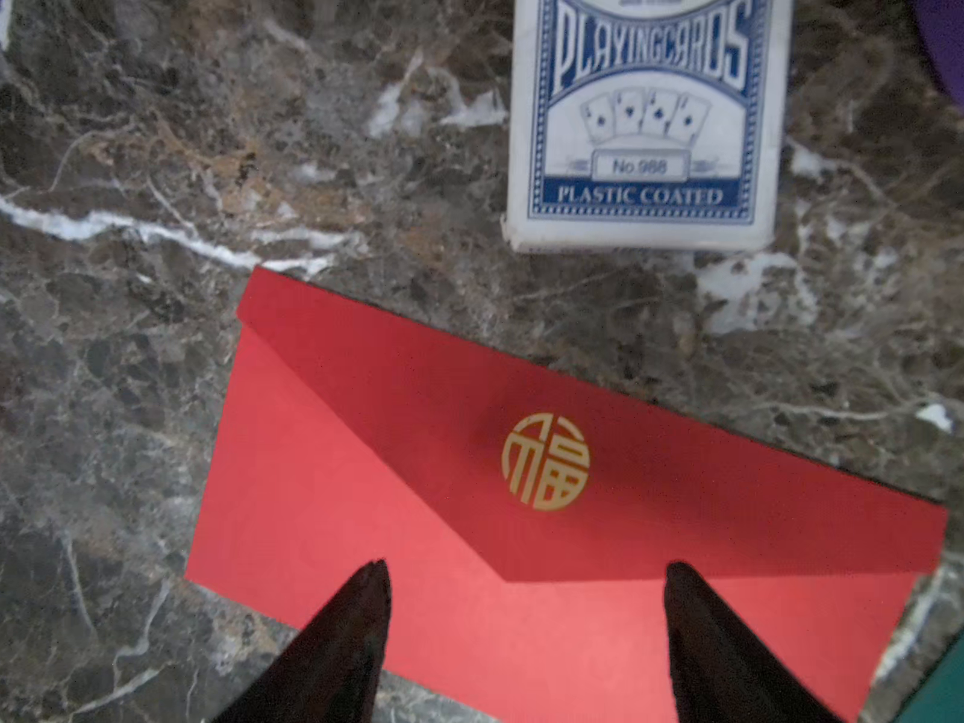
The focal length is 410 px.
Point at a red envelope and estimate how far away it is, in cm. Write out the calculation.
Position in the image: (528, 490)
Opposite edges: (217, 436), (875, 666)
Apparent span = sqrt((875 - 217)**2 + (666 - 436)**2) = 697 px
Real span ~ 22.0 cm
Distance = focal length * real span / apparent span = 410 * 22.0 / 697 = 12.9 cm
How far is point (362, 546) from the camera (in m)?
0.139
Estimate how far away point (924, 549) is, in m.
0.114
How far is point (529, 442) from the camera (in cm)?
12.4
